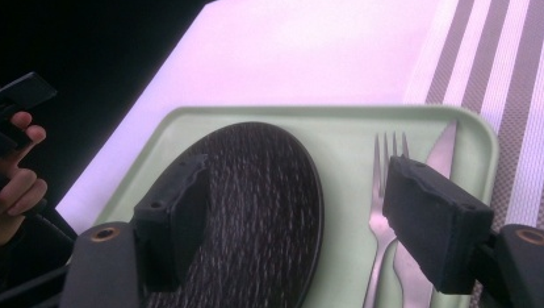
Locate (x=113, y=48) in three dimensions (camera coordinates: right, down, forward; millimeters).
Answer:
(-367, -245, 656)

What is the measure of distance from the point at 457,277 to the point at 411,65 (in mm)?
197

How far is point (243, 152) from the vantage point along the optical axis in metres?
0.25

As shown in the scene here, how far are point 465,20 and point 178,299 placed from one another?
30.8 centimetres

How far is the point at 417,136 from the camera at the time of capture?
0.19 metres

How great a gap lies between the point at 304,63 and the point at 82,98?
1.873 ft

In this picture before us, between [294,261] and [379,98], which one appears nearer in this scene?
[294,261]

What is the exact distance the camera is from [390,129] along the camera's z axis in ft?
0.67

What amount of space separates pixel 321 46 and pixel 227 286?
0.25 metres

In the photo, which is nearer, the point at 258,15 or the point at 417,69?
the point at 417,69

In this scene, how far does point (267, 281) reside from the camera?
7.01 inches

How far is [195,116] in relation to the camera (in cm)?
37.2

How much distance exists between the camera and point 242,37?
0.43 metres

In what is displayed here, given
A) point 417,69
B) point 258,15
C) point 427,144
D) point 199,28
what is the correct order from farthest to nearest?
point 199,28
point 258,15
point 417,69
point 427,144

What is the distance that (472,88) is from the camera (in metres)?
0.19

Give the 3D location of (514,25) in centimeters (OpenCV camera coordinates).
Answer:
(16.6, -8.8, 19.5)

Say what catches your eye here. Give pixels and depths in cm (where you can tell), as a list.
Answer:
- knife (444, 150): 17.2 cm
- fork (380, 224)

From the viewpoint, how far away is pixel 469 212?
2.54 inches
